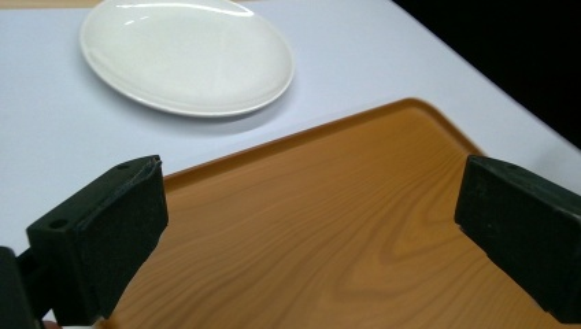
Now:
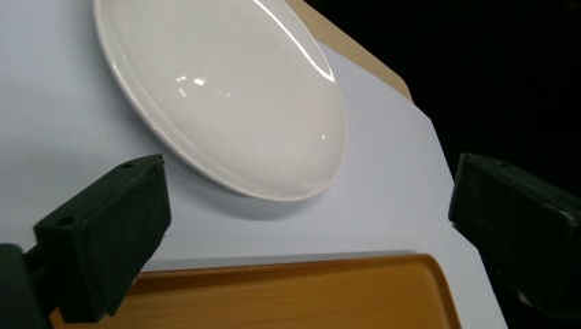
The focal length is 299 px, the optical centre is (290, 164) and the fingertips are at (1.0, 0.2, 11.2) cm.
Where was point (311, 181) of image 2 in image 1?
[280, 83]
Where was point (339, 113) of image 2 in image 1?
[271, 32]
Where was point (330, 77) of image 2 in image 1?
[248, 13]
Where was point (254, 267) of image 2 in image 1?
[257, 146]
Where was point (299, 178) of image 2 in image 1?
[270, 86]
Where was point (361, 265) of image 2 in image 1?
[344, 124]
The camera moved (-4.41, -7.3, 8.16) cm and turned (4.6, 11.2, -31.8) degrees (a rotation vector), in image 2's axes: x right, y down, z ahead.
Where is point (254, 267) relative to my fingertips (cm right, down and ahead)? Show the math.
Same point in image 1: (257, 146)
Lens distortion: small
With the camera's turn undone = (257, 146) rotated by (-4.6, -11.2, 31.8) degrees = (208, 137)
Parallax in y = 137 - 267 = -130 px
Pixels from centre = 137 - 164 = -27 px
Depth = (focal length * move down - pixels from centre * move ahead) / parallax = (299 * (-7.3) - (-27) * 8.16) / (-130) = (-2182.7 - (-220.32)) / (-130) = -1962.38 / (-130) = 15.1 cm
Right of the camera = (x - centre x) * depth / focal length = (254 - 290) * 15.1 / 299 = -1.8 cm
Down from the camera = (y - centre y) * depth / focal length = (267 - 164) * 15.1 / 299 = 5.2 cm
Offset = (right, down, depth) - fingertips = (-1.8, 5.2, 15.1) - (1.0, 0.2, 11.2) = (-2.8, 5.0, 3.9) cm
Between the fingers? no
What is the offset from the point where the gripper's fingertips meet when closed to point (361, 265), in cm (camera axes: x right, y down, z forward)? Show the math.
Same point in image 1: (344, 124)
Lens distortion: small
With the camera's turn undone = (344, 124) rotated by (-4.6, -11.2, 31.8) degrees = (294, 166)
Parallax in y = 166 - 265 = -99 px
Pixels from centre = 166 - 164 = 2 px
Depth = (focal length * move down - pixels from centre * move ahead) / parallax = (299 * (-7.3) - 2 * 8.16) / (-99) = (-2182.7 - 16.32) / (-99) = -2199.02 / (-99) = 22.2 cm
Right of the camera = (x - centre x) * depth / focal length = (361 - 290) * 22.2 / 299 = 5.3 cm
Down from the camera = (y - centre y) * depth / focal length = (265 - 164) * 22.2 / 299 = 7.5 cm
Offset = (right, down, depth) - fingertips = (5.3, 7.5, 22.2) - (1.0, 0.2, 11.2) = (4.3, 7.3, 11.0) cm
Between the fingers? no
